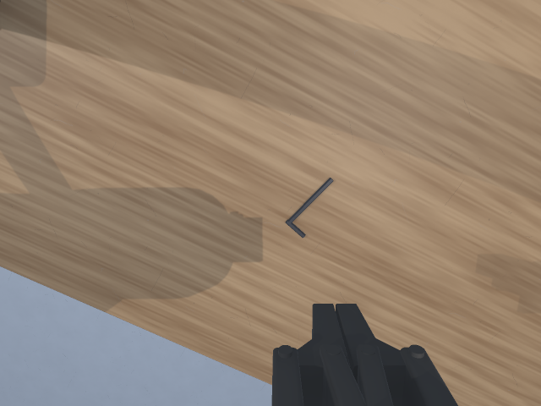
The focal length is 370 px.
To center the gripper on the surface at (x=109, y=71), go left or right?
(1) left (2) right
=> (1)
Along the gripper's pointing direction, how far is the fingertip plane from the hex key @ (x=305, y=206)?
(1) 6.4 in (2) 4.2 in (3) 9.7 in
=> (1)
